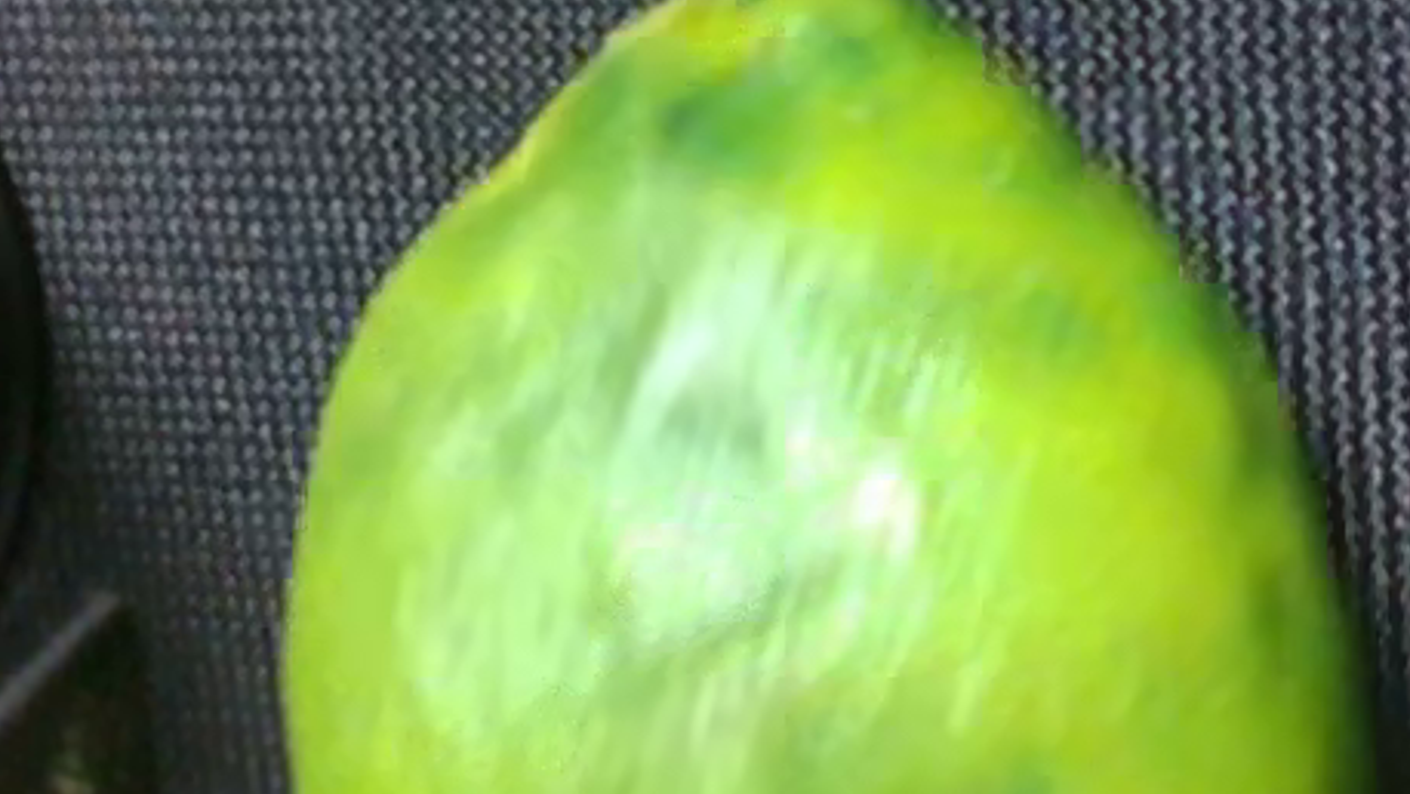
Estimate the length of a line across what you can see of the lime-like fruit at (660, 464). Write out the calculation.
Actual size ≈ 5.6 cm
Edges: (312, 464), (1303, 464)
Apparent size = 1303 - 312 = 991 px
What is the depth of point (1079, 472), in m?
0.092
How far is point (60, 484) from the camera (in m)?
0.162
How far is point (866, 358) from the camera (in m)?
0.091
